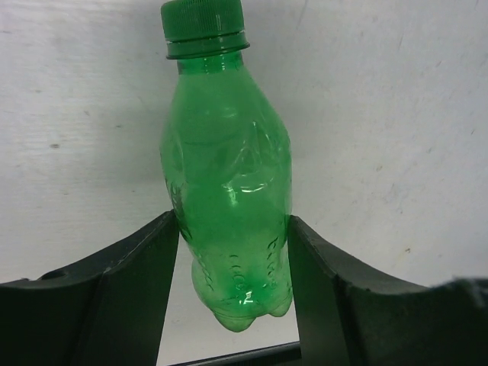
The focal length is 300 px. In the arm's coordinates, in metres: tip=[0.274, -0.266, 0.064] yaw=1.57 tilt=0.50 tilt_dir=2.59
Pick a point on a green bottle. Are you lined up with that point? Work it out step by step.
Green bottle: at (226, 159)
Spot straight below the gripper: (232, 220)
Offset right in the image ≈ -0.006 m
Offset up in the image ≈ 0.038 m
Image right, in the arm's axes = (cos(yaw), sin(yaw)) = (cos(1.57), sin(1.57)) = (0.001, 1.000)
Image up, in the arm's axes = (-sin(yaw), cos(yaw)) = (-1.000, 0.001)
Move = offset right × image right + offset up × image up = -0.006 × (0.001, 1.000) + 0.038 × (-1.000, 0.001) = (-0.038, -0.006) m
Goal = tip + move = (0.274, -0.266) + (-0.038, -0.006) = (0.236, -0.272) m
Distance to move = √((-0.038)² + (-0.006)²) = 0.038 m
Lined up (within 0.02 m)? 0.038 ≥ 0.02, so no
